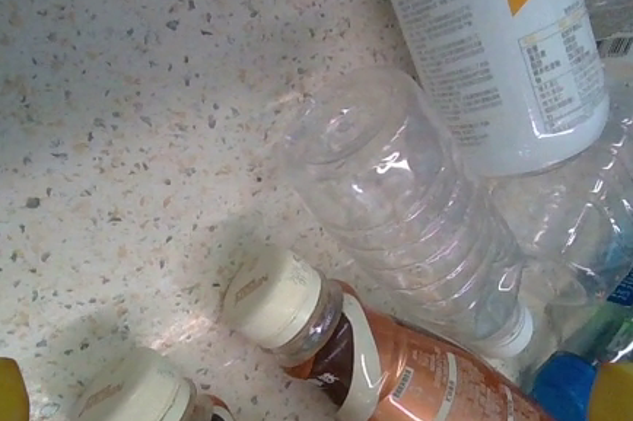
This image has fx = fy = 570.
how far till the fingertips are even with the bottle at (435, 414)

I'd say 0.071 metres.

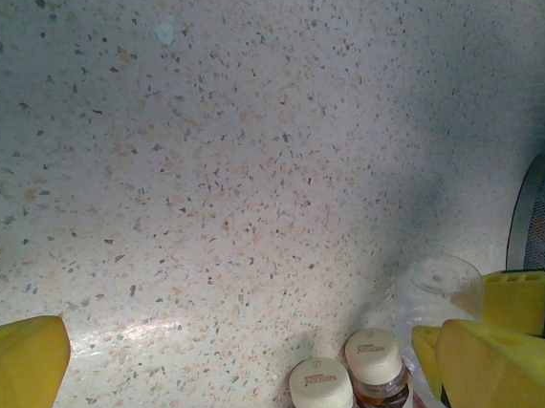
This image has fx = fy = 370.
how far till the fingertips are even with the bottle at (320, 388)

I'd say 0.058 metres.

